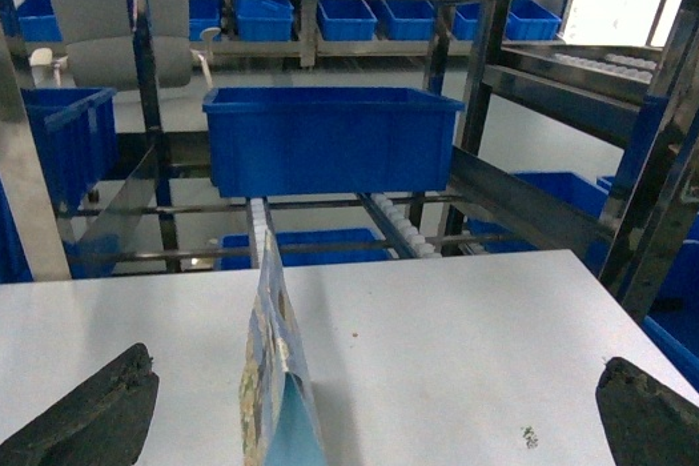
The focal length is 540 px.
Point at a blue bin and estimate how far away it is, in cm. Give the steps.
Position in the image: (286, 159)
Edge pixels: (211, 142), (452, 139)
Apparent size = sqrt((452 - 211)**2 + (142 - 139)**2) = 241 px
Real size ~ 44.1 cm
Depth = focal length * real size / apparent size = 540 * 44.1 / 241 = 98.8 cm
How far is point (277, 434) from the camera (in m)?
0.283
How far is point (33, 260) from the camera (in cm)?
52.7
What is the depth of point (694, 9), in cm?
51.4
